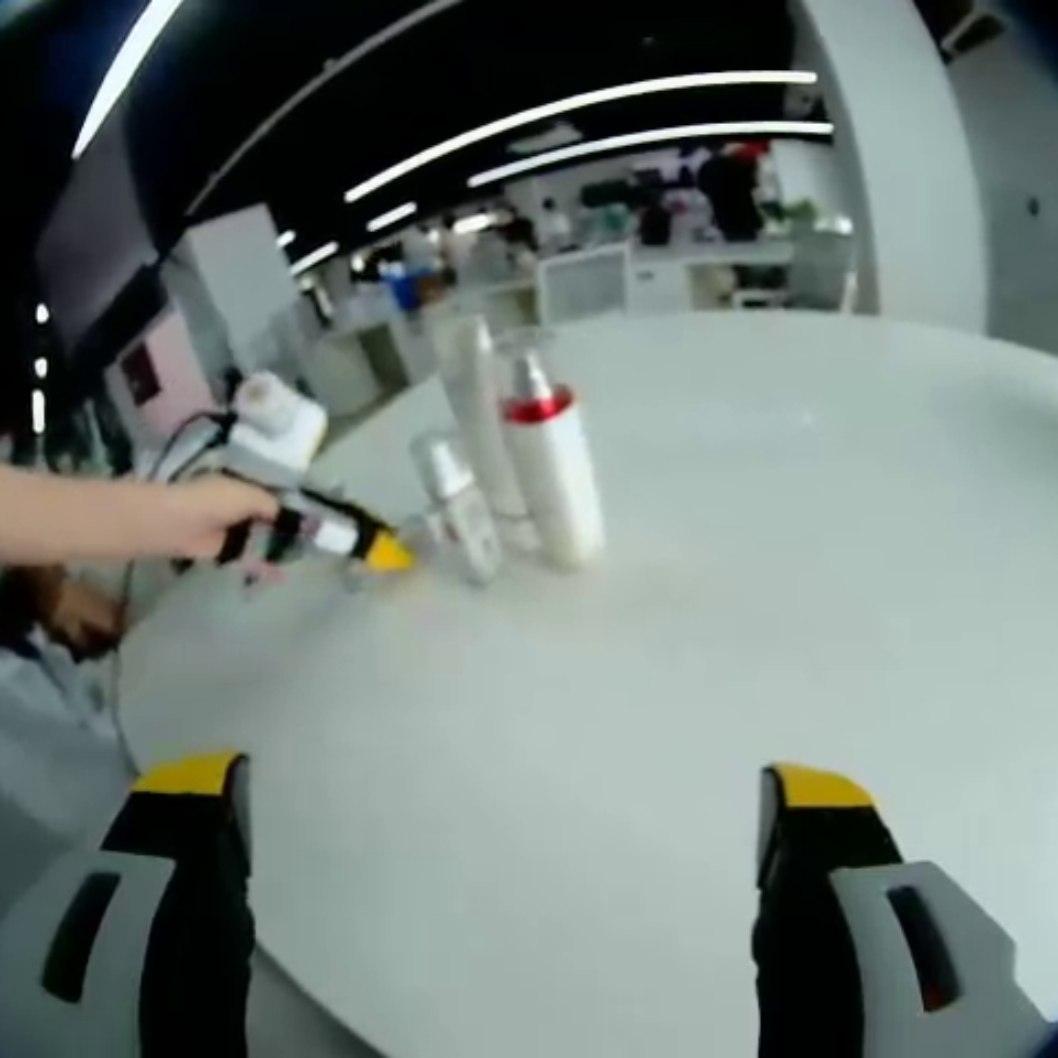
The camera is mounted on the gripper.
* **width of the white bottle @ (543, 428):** 47 millimetres
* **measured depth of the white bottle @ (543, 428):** 275 millimetres
